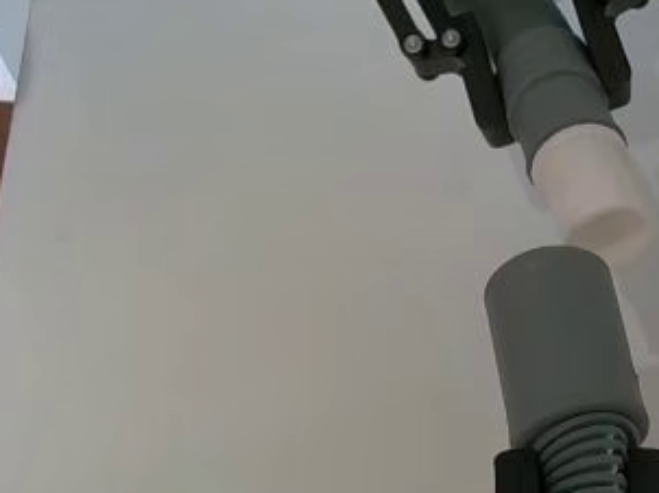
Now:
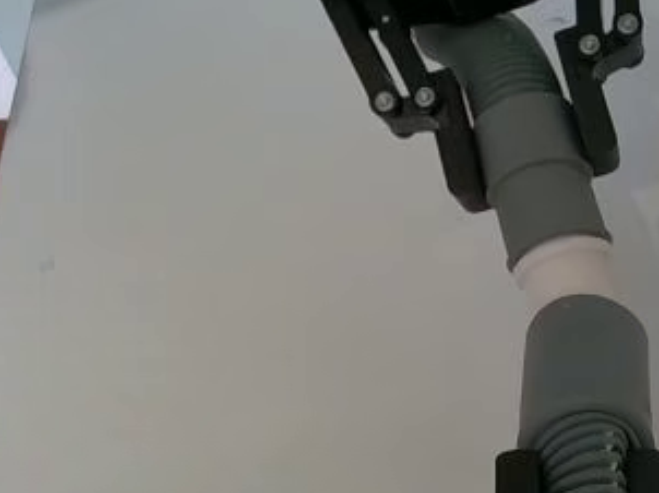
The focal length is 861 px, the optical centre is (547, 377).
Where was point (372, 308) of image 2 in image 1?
[380, 272]
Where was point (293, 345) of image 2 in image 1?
[306, 308]
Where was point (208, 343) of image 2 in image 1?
[223, 306]
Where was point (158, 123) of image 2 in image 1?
[165, 96]
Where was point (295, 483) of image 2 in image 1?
[312, 436]
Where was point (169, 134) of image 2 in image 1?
[176, 107]
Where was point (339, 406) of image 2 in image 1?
[352, 365]
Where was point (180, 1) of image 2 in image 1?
out of view
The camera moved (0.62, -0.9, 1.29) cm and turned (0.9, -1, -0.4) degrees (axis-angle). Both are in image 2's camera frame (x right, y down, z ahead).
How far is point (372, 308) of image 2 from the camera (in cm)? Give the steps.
Match in image 1: (380, 272)
Lens distortion: small
With the camera's turn undone = (380, 272) rotated by (-0.9, 1, 0.4) degrees = (397, 285)
Shift in x = 397 - 372 = 25 px
Pixels from centre = 397 - 547 = -150 px
Depth = (focal length · move right - pixels from centre · move ahead) / shift = (861 · 0.62 - (-150) · 1.29) / 25 = (533.82 - (-193.5)) / 25 = 727.32 / 25 = 29.1 cm
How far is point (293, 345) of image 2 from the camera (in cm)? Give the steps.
Match in image 1: (306, 308)
Lens distortion: small
With the camera's turn undone = (306, 308) rotated by (-0.9, 1, 0.4) degrees = (323, 320)
Shift in x = 323 - 293 = 30 px
Pixels from centre = 323 - 547 = -224 px
Depth = (focal length · move right - pixels from centre · move ahead) / shift = (861 · 0.62 - (-224) · 1.29) / 30 = (533.82 - (-288.96)) / 30 = 822.78 / 30 = 27.4 cm
